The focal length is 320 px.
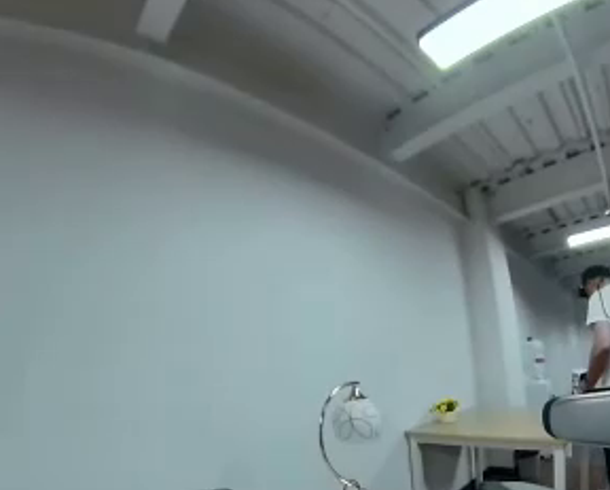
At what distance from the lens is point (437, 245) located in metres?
2.71

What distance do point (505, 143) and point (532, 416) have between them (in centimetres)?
235.9

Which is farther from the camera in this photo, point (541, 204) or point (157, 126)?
point (541, 204)

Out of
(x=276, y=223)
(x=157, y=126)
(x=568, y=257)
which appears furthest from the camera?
(x=568, y=257)

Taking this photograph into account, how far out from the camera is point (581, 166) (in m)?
2.55

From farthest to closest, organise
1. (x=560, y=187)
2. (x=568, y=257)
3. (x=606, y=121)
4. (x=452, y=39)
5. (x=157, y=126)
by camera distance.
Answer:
(x=568, y=257) > (x=560, y=187) > (x=606, y=121) > (x=157, y=126) > (x=452, y=39)

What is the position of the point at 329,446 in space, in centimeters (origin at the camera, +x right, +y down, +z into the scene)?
(9.4, 100.2, 138.6)

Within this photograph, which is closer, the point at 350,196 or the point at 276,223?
the point at 276,223

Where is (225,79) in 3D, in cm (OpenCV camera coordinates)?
(-41.6, -85.2, 164.8)

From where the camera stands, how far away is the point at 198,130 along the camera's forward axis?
1.57 meters

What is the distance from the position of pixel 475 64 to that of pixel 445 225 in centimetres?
149.2

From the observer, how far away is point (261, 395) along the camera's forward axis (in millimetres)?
1296

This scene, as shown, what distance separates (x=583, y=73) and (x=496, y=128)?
2.717 feet

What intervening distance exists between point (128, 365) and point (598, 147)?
3139 mm

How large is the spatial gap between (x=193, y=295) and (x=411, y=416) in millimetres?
1571

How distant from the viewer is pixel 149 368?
1.08 m

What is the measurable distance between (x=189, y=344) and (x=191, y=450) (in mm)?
411

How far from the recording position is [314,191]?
193.2 centimetres

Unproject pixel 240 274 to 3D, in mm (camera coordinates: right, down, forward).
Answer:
(-292, 127, 1456)

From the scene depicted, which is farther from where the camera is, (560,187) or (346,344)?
(560,187)

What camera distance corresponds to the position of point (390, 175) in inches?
95.71

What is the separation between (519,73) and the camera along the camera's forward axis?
160.2 cm

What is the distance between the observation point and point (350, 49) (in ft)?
6.18
